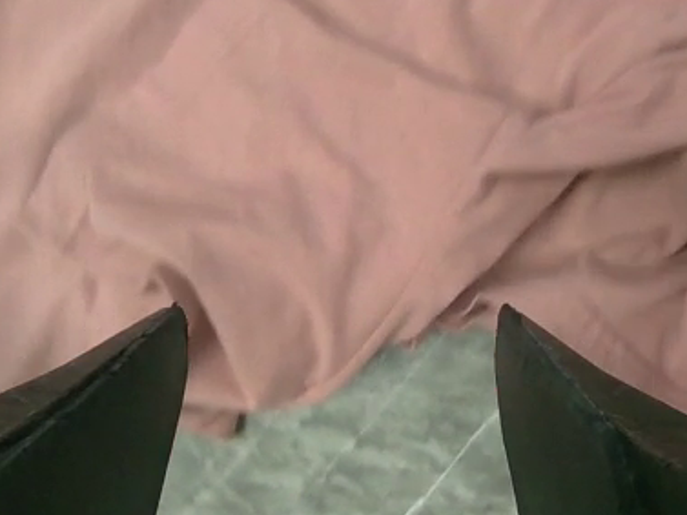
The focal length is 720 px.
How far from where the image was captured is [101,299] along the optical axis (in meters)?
0.35

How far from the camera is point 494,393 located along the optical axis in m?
0.31

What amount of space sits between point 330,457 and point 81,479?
250 mm

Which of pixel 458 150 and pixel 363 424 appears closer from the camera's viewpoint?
pixel 458 150

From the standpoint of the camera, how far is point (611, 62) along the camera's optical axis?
0.929 ft

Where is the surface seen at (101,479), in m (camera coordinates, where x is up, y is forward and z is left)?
(-0.031, 0.103, 0.034)

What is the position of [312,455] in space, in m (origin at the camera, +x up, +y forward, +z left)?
(-0.093, 0.338, 0.014)

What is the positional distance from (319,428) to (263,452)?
0.03 metres

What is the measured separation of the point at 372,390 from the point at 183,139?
0.14m

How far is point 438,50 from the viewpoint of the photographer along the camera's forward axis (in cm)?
30.0

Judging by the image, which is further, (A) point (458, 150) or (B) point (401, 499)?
(B) point (401, 499)

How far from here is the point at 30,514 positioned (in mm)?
83

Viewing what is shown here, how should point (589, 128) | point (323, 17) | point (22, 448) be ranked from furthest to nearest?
point (323, 17) > point (589, 128) > point (22, 448)

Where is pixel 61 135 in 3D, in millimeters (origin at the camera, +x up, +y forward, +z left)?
(60, 352, 138)

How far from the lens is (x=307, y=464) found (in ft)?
1.11

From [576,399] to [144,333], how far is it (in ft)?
0.24

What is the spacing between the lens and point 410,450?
326mm

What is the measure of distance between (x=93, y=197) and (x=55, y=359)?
3.35 inches

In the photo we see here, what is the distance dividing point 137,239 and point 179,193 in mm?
30

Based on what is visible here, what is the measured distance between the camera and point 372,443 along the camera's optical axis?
33.0cm

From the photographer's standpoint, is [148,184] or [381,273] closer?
[381,273]

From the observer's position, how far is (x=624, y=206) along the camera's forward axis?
0.29 metres

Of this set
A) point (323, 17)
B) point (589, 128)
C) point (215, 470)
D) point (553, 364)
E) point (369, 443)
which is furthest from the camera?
point (215, 470)
